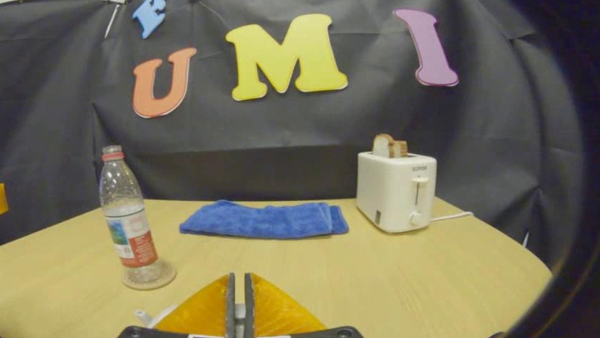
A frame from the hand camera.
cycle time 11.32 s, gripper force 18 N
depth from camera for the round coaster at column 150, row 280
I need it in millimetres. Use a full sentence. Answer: Seen from the camera, the round coaster at column 150, row 280 lies at a depth of 255 millimetres.
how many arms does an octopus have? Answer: An octopus has eight arms.
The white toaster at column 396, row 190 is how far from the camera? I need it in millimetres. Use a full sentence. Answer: In this image, the depth of the white toaster at column 396, row 190 is roughly 437 millimetres.
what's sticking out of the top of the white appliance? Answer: Slices of bread are sticking out of the top of it.
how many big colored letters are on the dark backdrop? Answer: There are four letters on the backdrop.
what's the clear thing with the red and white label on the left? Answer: It's a clear bottle.
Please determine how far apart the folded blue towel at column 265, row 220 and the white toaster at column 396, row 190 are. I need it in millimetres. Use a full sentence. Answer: distance from the folded blue towel at column 265, row 220 to the white toaster at column 396, row 190 is roughly 297 millimetres
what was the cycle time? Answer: 11.32 s
